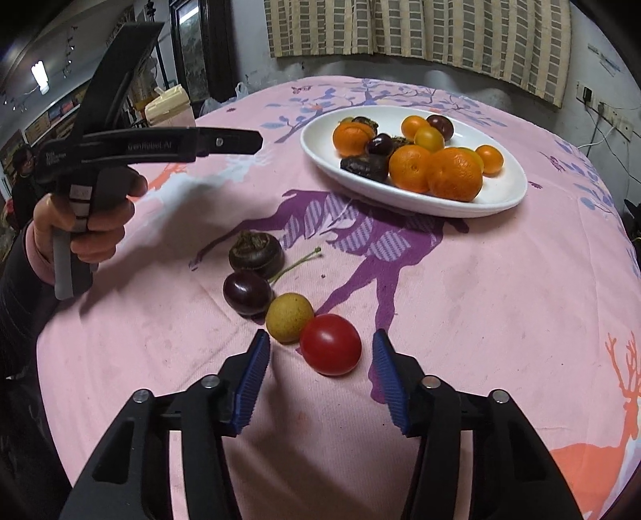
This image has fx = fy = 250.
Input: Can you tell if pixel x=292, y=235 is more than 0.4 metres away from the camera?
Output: No
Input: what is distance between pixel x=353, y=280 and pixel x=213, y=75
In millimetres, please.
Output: 1738 millimetres
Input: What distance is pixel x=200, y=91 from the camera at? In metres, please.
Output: 1.231 metres
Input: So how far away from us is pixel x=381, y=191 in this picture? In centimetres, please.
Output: 16.3 centimetres
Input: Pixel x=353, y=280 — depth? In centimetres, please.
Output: 16.0 centimetres
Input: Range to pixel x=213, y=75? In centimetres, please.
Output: 109.0 centimetres
